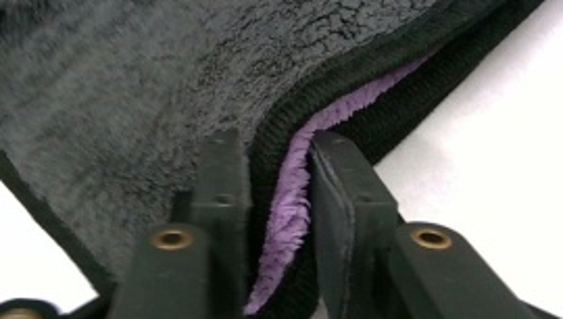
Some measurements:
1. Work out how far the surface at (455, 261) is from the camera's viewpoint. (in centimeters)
The depth is 6.5 cm.
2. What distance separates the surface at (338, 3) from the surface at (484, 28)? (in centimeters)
Straight line: 3.2 cm.
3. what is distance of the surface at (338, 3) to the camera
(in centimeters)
The surface at (338, 3) sits about 10.2 cm away.
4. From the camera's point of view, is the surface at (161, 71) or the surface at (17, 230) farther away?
The surface at (17, 230) is more distant.
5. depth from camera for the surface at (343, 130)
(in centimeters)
9.8 cm, roughly.
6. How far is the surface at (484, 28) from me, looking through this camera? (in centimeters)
Looks like 10.3 cm.
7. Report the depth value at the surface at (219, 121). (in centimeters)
The surface at (219, 121) sits about 10.1 cm away.
